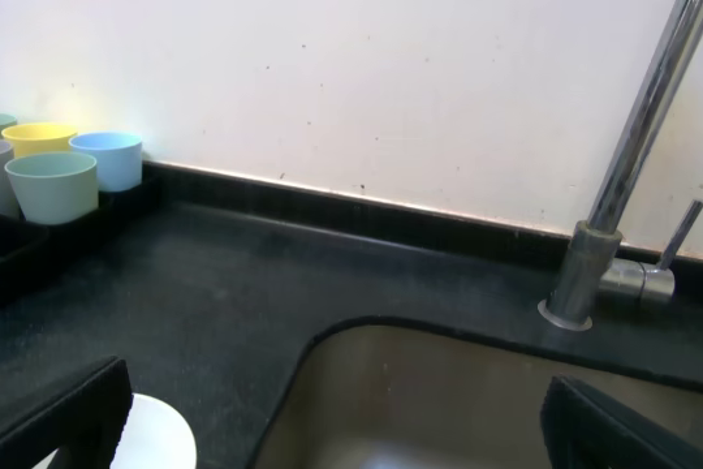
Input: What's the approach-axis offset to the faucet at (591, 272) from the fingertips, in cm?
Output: approx. 24.1 cm
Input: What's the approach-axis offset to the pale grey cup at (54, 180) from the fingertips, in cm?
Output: approx. 28.8 cm
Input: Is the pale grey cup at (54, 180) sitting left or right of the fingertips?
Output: left
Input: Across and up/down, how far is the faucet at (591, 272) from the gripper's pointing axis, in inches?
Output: right by 8.4 in, down by 4.8 in
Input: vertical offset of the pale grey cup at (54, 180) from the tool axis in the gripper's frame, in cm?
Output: down by 5.9 cm
